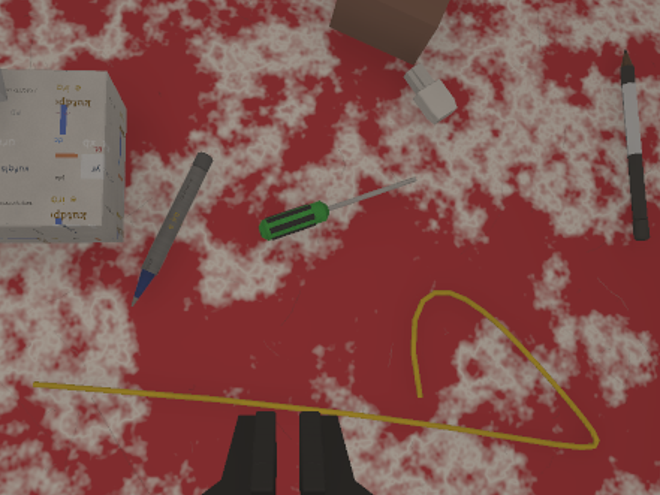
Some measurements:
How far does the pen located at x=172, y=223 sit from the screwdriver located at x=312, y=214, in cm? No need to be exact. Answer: My estimate is 8cm.
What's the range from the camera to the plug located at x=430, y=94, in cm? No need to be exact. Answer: The plug located at x=430, y=94 sits about 33cm away.
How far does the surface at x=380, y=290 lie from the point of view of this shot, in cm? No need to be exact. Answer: That's 32cm.
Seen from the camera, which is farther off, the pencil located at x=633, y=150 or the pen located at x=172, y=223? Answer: The pencil is the more distant one.
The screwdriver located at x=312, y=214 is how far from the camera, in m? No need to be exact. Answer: It's roughly 0.31m from the lens.
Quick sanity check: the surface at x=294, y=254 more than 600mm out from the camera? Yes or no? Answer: No.
